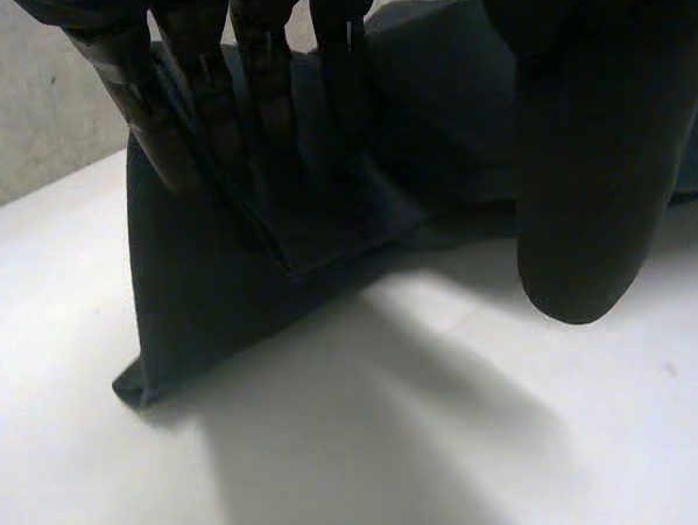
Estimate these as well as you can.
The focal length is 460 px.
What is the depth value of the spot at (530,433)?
0.136 m
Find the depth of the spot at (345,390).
0.165 m
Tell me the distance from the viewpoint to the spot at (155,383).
0.182 m
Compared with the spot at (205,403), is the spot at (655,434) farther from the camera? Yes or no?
No
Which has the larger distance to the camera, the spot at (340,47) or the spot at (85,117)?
The spot at (85,117)
